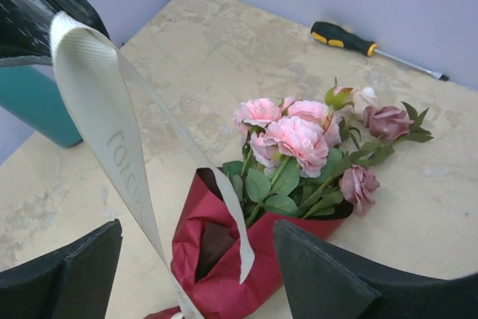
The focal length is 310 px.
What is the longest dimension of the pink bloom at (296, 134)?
approx. 6.8 centimeters
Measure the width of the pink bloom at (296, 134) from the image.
approx. 4.4 centimeters
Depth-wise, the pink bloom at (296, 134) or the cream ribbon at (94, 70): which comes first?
the cream ribbon
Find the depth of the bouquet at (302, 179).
approx. 35.5 centimeters
